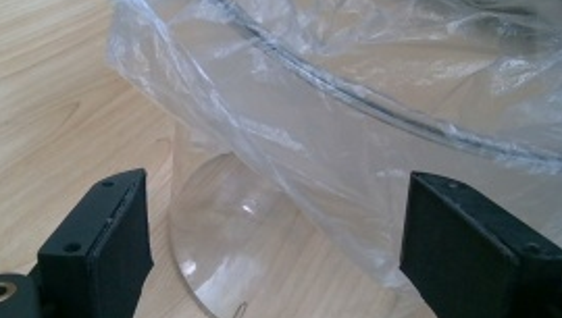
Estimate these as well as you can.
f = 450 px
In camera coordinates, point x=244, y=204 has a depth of 27.3 cm.
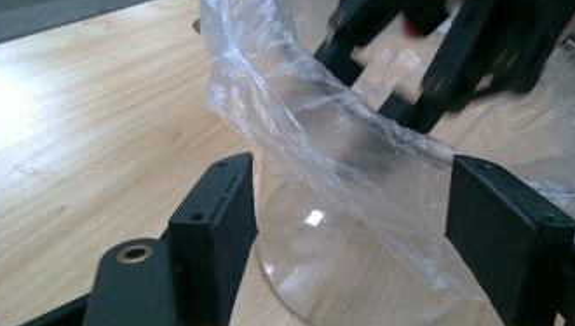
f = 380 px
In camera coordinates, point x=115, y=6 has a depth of 167.3 cm.
